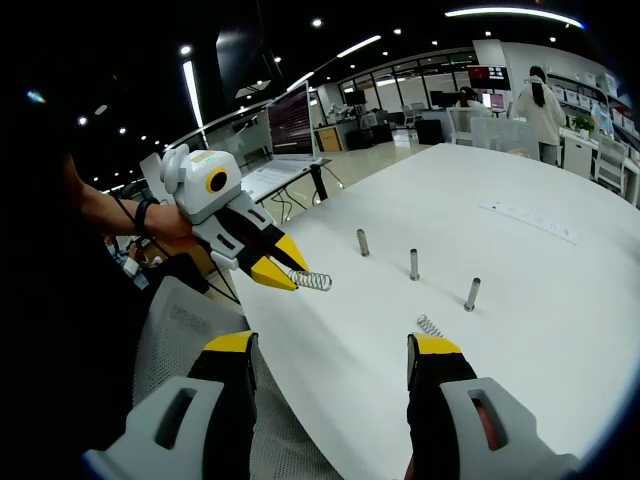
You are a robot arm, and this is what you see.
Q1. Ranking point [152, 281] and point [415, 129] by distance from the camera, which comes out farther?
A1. My answer is point [415, 129].

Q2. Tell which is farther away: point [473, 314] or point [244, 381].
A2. Point [473, 314] is the farther one.

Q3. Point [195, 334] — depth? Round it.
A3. 0.25 m from the camera.

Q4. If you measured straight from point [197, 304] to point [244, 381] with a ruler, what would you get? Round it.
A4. About 0.31 m, straight-line.

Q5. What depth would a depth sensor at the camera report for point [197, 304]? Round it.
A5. Roughly 0.30 m.

